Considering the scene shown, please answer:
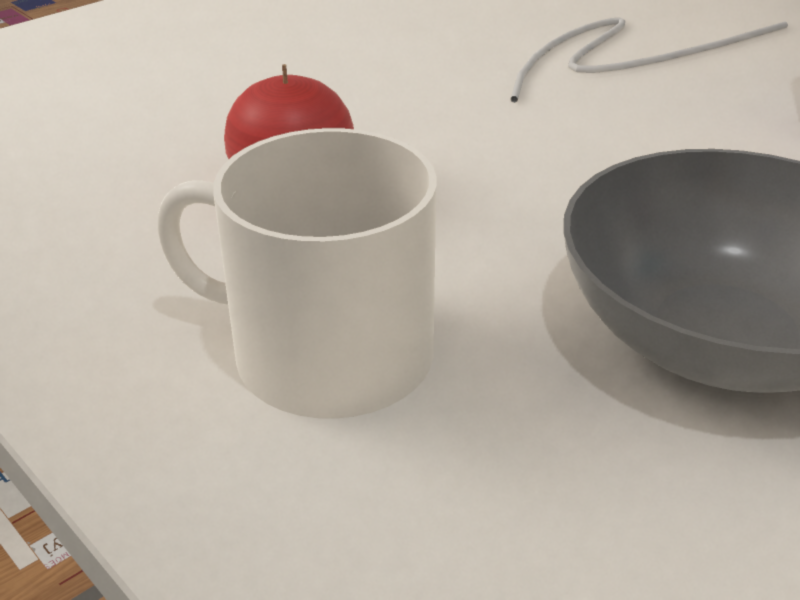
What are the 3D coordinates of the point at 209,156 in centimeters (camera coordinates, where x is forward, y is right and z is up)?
(62.1, -11.6, 8.8)

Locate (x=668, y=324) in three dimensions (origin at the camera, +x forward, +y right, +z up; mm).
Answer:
(399, 105, -10)

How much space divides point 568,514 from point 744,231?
20.3cm

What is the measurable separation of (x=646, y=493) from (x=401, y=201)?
0.164 meters

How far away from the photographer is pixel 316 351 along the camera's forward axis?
41.3 centimetres

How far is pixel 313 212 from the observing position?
0.475m

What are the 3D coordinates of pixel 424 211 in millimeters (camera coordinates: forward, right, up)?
(401, 10, 35)

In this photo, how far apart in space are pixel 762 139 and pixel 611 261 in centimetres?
20.2

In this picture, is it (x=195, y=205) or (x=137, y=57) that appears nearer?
(x=195, y=205)

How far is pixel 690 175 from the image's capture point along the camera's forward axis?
20.30 inches

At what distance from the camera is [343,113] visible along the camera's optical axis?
21.77 inches

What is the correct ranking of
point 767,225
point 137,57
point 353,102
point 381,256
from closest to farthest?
1. point 381,256
2. point 767,225
3. point 353,102
4. point 137,57

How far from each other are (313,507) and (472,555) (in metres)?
0.065

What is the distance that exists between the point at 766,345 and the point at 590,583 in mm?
163

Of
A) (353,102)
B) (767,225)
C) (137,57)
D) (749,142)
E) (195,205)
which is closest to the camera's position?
(767,225)

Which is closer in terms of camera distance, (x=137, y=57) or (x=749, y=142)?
(x=749, y=142)

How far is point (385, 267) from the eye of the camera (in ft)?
1.300

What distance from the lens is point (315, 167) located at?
1.512 feet

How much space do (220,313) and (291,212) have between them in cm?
6.4

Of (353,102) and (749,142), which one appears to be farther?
(353,102)

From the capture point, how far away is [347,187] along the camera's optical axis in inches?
18.41

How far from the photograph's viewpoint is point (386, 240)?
38.9cm

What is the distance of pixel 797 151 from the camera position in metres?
0.621
